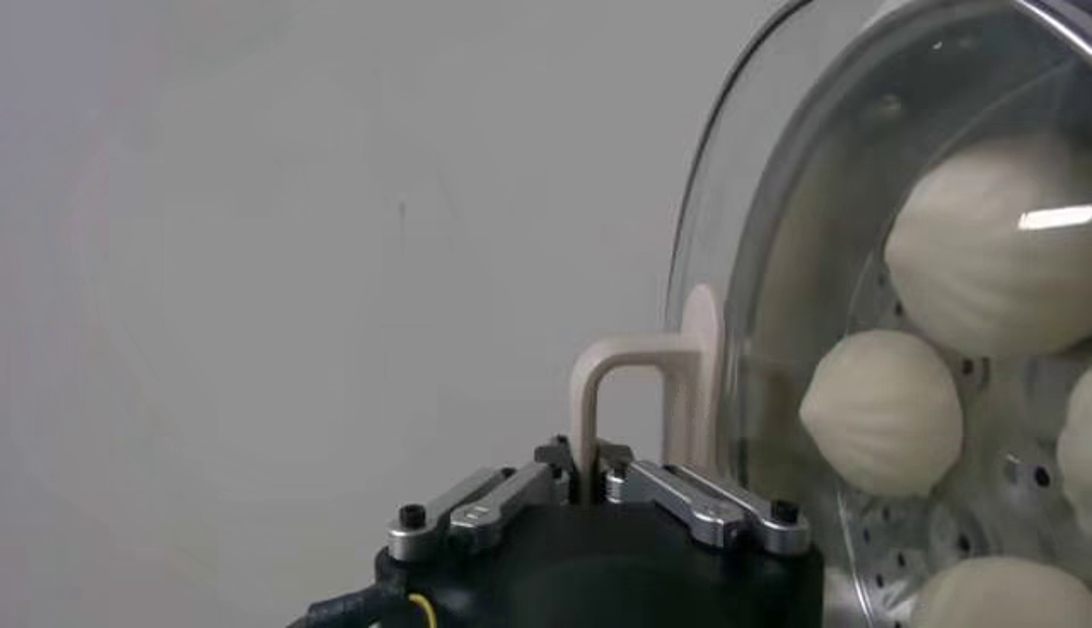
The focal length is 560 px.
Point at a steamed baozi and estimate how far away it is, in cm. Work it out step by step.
Position in the image: (881, 415)
Opposite edges: (833, 467), (940, 360)
Size in pixels = √((940 − 833)² + (467 − 360)²) = 151 px
Actual size ≈ 6.7 cm
Depth = focal length × actual size / size in pixels = 560 × 6.7 / 151 = 24.8 cm
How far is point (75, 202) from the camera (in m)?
0.496
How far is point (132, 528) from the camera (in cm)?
49.2
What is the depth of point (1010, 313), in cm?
21.2
